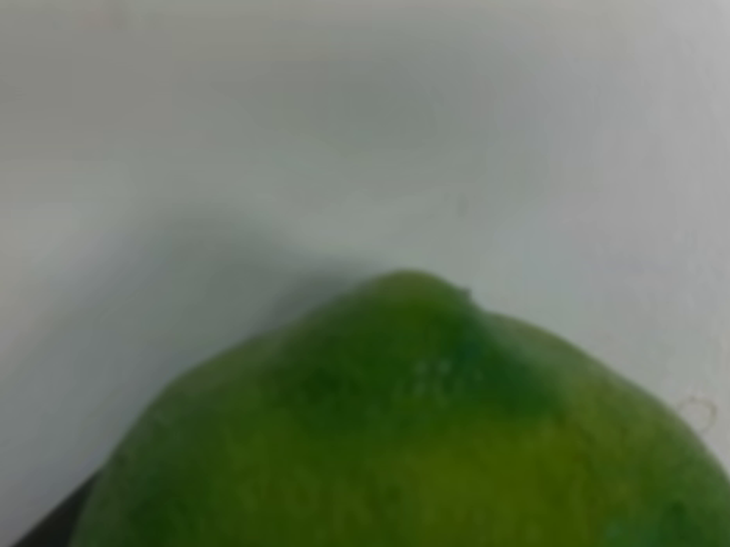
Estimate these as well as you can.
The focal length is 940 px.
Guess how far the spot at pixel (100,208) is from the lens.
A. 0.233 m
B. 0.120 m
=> B
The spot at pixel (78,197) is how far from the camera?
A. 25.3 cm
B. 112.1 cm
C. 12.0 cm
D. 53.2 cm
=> C
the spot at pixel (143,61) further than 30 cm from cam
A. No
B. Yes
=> A
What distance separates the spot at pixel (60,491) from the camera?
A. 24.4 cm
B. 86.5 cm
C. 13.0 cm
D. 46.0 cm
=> C
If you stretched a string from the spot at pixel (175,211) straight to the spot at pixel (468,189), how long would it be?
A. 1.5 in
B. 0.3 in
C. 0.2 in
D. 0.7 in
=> A
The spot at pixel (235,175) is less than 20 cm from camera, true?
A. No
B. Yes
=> B
